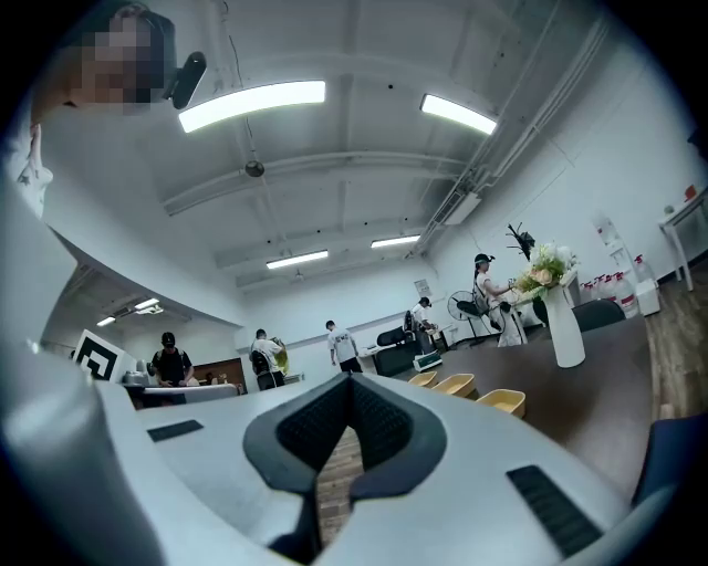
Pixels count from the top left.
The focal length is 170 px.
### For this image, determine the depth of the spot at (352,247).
Approx. 13.2 ft.

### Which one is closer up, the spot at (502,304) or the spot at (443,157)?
The spot at (502,304).

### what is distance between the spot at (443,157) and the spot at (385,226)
Approx. 6.1 ft.

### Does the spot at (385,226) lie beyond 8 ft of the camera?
Yep.

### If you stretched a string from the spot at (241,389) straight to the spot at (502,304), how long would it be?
Approx. 16.6 ft.

